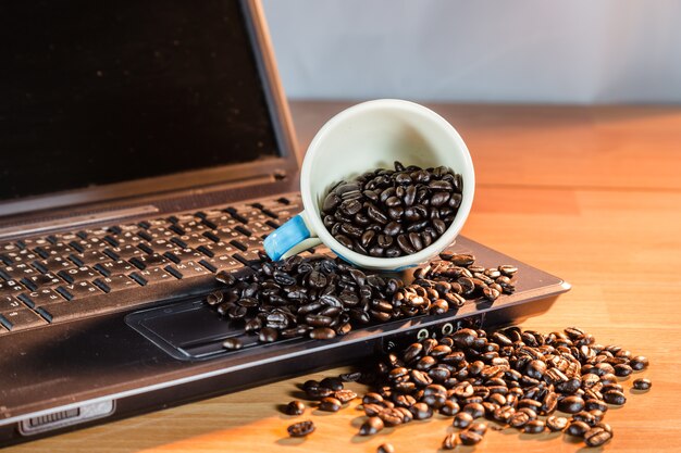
depth check: the point at 184,171 vs the white ceramic mug @ 367,153, which is farther the point at 184,171
Find the distance between the touchpad and the camera. I need it in inches. 22.0 inches
How far does the laptop key @ 77,290 lie from the point of view of this shot (inches)? 23.3 inches
Give me the depth of the point at 369,312. I need it in inches. 22.3 inches
Camera-wise, the point at 221,118 or the point at 258,335, which is closer? the point at 258,335
